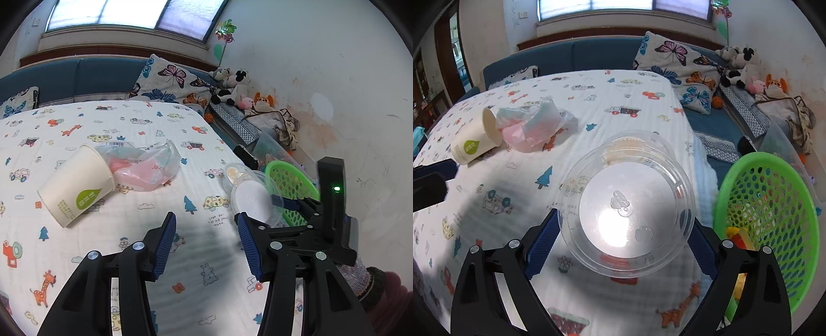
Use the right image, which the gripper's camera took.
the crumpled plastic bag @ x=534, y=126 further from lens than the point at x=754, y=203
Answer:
no
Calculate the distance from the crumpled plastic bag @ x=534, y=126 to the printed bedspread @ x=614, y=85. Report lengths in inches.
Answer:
8.6
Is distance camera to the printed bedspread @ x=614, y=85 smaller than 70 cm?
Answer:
yes
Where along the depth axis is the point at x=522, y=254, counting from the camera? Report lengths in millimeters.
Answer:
62
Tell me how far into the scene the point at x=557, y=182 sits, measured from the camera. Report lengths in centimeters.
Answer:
16.1
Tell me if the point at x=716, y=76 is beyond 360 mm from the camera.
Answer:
yes
